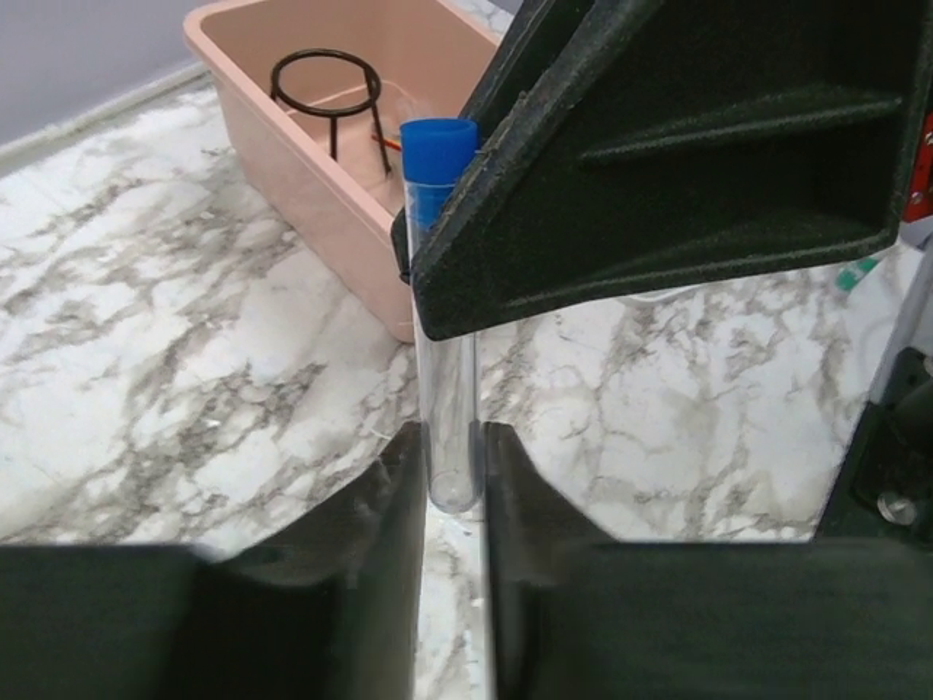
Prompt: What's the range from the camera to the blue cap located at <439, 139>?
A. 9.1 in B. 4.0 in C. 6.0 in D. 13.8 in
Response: B

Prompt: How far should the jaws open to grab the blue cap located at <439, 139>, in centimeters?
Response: 1.2 cm

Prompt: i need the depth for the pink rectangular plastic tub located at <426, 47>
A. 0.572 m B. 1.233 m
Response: A

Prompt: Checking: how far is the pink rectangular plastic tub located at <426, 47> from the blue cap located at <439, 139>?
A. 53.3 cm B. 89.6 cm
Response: A

